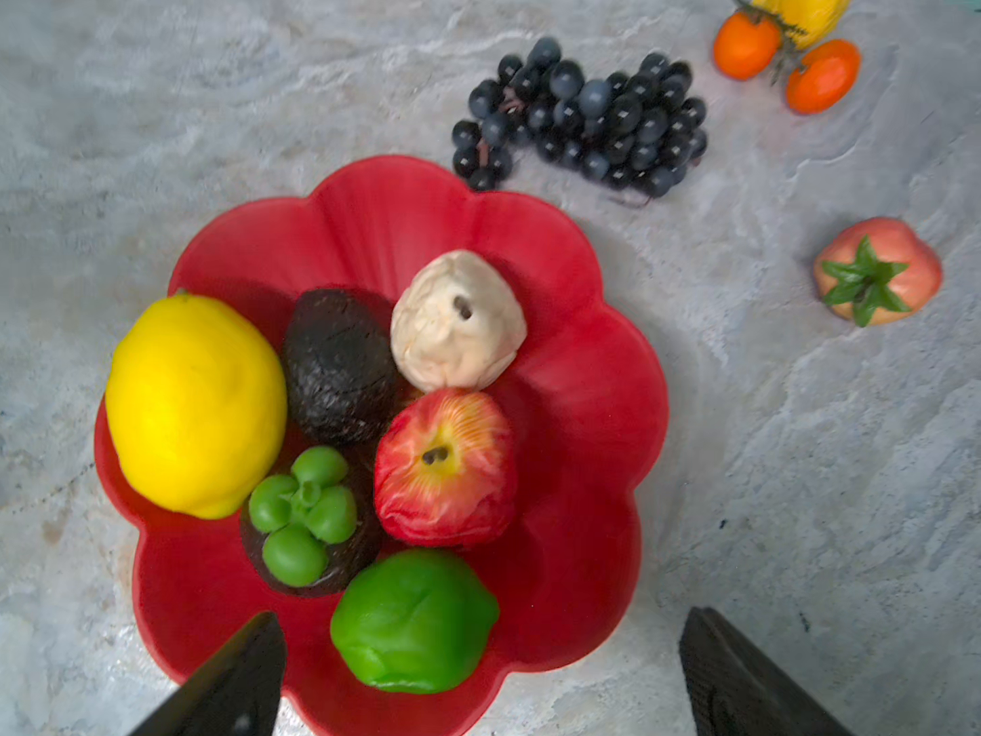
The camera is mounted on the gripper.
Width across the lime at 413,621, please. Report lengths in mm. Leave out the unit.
60
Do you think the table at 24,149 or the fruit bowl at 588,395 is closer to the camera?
fruit bowl
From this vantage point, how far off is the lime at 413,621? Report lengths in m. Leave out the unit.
0.172
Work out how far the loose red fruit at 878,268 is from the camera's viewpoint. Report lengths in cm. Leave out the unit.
25.3
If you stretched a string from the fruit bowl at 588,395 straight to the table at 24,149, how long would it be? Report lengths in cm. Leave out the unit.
39.0
